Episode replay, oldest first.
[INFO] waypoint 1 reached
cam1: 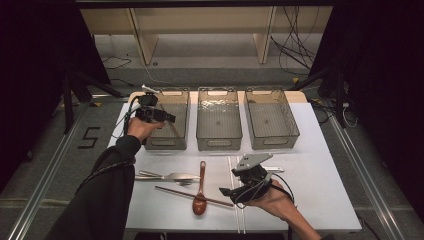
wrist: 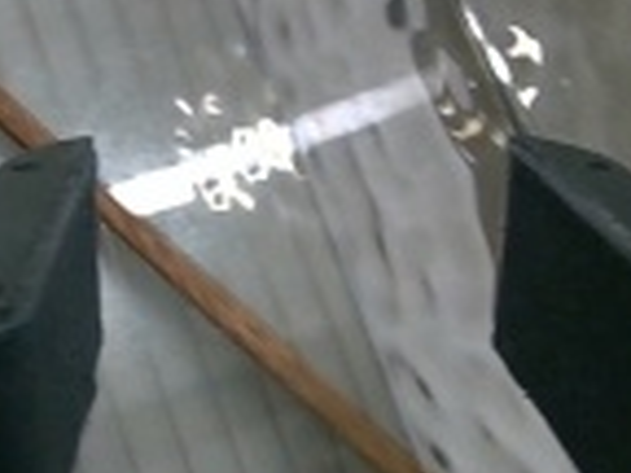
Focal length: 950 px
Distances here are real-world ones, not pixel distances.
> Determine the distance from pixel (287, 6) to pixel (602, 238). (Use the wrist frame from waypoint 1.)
5 in.
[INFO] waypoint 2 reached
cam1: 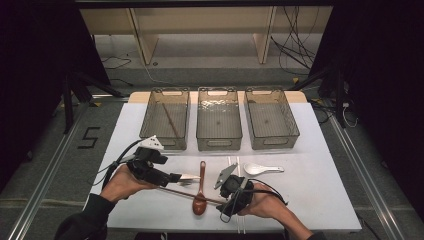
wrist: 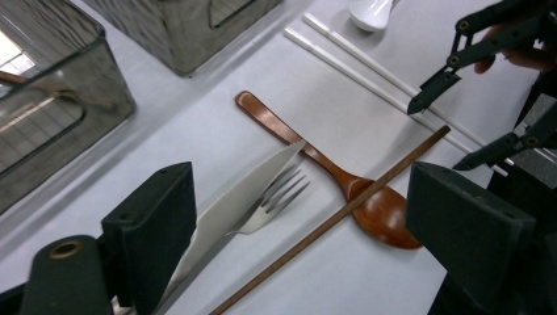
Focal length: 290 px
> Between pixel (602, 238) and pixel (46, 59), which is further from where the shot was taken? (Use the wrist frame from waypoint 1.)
Pixel (46, 59).
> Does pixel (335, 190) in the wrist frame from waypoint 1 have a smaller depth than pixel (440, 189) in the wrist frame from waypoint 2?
No.
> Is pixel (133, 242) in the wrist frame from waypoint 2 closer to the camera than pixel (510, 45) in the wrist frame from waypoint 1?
Yes.
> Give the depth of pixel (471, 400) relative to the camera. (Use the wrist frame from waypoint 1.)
7 in.
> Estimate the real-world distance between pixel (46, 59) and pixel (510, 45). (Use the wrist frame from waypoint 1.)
4 in.
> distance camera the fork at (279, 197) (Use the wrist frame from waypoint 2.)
8 in.
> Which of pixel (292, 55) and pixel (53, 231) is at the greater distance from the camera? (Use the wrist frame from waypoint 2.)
Pixel (292, 55).
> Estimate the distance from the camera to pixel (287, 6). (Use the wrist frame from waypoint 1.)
8 in.
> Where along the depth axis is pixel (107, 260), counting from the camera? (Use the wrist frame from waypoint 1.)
8 in.
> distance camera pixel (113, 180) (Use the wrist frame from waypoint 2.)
8 in.
